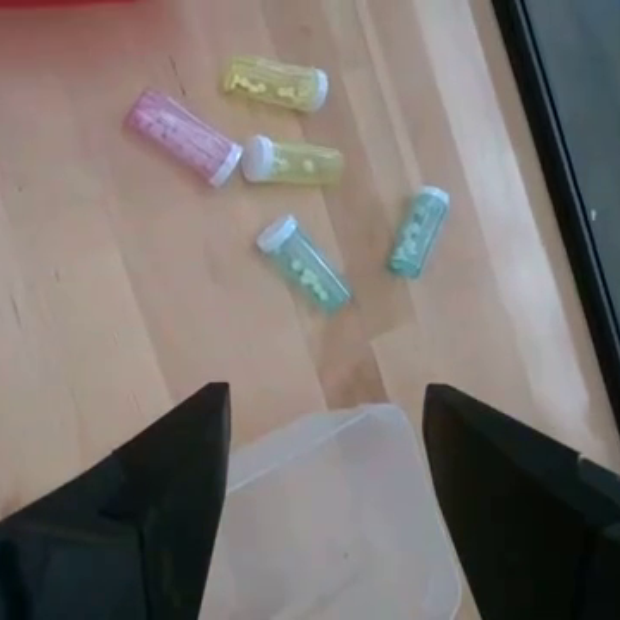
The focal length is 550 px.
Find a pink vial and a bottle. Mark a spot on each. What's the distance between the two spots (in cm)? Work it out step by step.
Pink vial: pixel (159, 119), depth ~ 29.7 cm
Bottle: pixel (302, 264), depth ~ 33.0 cm
Offset in the image plane ~ 10.9 cm
Depth offset = 33.0 - 29.7 = 3.3 cm
Total distance = sqrt(offset in the image plane**2 + depth offset**2) = sqrt(10.9**2 + 3.3**2) = 11.4 cm
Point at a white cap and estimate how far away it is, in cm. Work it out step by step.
Pixel: (278, 231)
Edge pixels: (261, 249), (294, 216)
Apparent span = sqrt((294 - 261)**2 + (249 - 216)**2) = 47 px
True span ~ 2.7 cm
Depth = focal length * true span / apparent span = 550 * 2.7 / 47 = 31.6 cm
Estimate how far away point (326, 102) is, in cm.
37.5
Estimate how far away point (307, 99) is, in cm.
34.5
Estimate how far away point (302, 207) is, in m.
0.356
